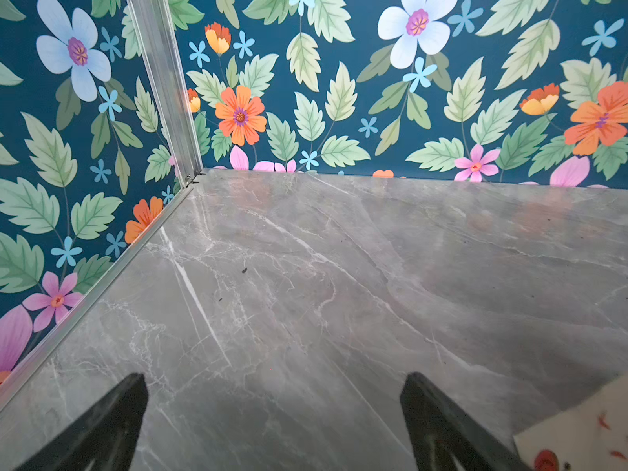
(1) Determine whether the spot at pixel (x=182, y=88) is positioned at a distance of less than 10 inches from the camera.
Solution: No
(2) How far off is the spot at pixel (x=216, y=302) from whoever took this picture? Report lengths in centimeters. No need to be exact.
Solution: ~23 centimeters
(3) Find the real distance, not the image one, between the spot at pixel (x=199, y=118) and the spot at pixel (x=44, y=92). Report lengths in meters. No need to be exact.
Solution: ~0.22 meters
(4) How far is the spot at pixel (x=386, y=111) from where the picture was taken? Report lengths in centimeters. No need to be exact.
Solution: ~41 centimeters
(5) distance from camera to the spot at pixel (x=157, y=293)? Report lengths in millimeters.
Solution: ~233 millimeters
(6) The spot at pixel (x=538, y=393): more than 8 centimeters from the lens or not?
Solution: Yes
